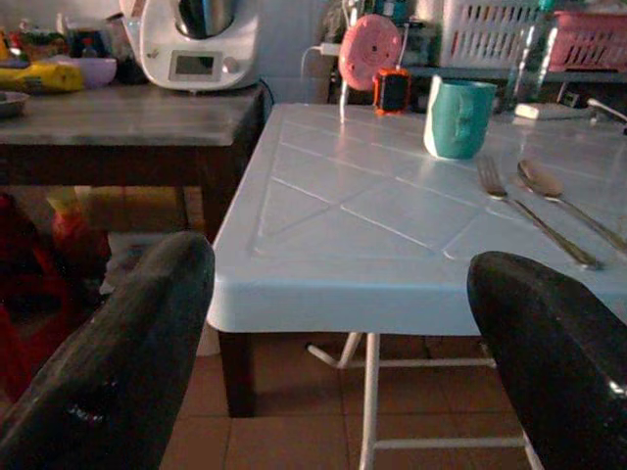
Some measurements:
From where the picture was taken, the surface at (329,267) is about 27 cm away.
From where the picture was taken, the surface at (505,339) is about 8 cm away.
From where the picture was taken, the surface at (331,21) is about 101 cm away.
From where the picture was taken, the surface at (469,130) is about 48 cm away.
